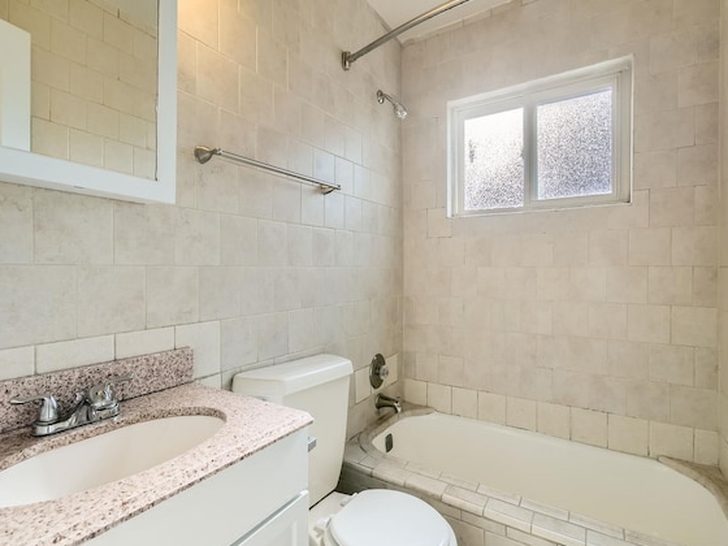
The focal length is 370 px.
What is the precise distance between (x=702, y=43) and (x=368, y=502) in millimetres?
2362

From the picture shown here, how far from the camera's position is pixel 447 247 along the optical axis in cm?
225

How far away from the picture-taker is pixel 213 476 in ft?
2.30

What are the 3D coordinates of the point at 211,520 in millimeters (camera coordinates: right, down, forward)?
(-284, 462, 702)

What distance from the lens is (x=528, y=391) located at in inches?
79.2

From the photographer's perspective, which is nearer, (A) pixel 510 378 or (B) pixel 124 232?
(B) pixel 124 232

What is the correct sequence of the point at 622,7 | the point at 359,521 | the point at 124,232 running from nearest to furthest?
the point at 124,232
the point at 359,521
the point at 622,7

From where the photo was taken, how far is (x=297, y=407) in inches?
52.6

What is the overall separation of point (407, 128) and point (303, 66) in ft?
3.00

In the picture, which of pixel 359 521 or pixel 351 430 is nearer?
pixel 359 521

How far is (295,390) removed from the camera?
1296mm

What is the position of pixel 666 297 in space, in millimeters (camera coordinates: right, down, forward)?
(1391, 110, 1694)

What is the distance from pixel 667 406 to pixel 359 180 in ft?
6.01

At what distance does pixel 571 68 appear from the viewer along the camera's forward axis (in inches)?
74.6

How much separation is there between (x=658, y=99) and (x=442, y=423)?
1.97 metres

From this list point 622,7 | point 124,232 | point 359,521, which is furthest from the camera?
point 622,7

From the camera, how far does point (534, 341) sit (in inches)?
78.4

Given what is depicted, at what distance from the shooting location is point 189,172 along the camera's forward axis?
1191 mm

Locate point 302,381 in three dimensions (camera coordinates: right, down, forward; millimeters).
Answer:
(-217, 383, 1321)

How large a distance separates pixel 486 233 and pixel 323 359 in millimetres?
1196

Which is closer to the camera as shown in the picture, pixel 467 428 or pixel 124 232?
pixel 124 232

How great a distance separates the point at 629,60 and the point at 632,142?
1.33 feet

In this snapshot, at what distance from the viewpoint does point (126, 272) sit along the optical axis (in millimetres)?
1051
